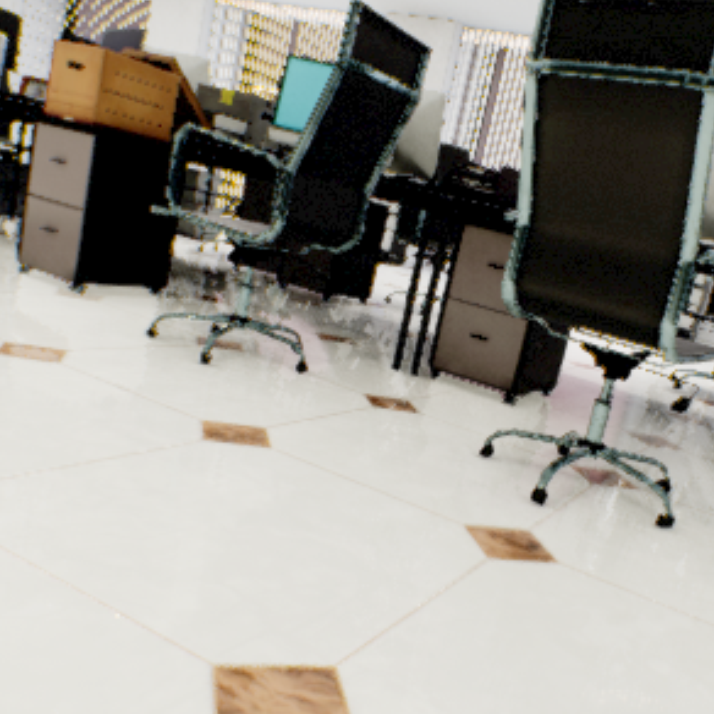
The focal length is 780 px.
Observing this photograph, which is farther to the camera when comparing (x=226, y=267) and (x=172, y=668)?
(x=226, y=267)

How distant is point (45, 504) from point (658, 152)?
4.55 feet

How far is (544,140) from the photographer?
1.84 meters

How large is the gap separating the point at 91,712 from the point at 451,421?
1735mm

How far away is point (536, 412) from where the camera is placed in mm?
2948

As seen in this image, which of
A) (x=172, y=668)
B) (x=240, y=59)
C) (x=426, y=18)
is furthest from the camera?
(x=240, y=59)

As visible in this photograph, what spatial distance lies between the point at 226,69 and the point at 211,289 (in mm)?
8842

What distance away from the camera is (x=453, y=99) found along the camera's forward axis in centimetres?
988

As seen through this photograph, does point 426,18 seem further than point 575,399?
Yes

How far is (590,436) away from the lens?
207cm

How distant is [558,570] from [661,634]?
0.25 meters

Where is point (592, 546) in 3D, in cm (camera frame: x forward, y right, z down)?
(167, 53, 42)

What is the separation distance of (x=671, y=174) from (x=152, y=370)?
5.17 feet

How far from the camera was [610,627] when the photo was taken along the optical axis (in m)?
1.31

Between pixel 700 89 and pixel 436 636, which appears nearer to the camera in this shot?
pixel 436 636

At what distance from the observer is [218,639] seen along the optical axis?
3.60 ft

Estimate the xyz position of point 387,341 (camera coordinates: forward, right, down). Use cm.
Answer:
(388, 18, -7)

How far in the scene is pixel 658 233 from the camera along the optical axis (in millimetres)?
1692

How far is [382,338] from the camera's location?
155 inches

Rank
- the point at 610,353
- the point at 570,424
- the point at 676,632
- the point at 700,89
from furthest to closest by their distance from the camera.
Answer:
1. the point at 570,424
2. the point at 610,353
3. the point at 700,89
4. the point at 676,632

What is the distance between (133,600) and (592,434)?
4.32 feet

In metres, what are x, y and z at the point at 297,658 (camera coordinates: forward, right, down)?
(1.08, -0.07, 0.41)

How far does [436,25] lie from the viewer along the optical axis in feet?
31.4
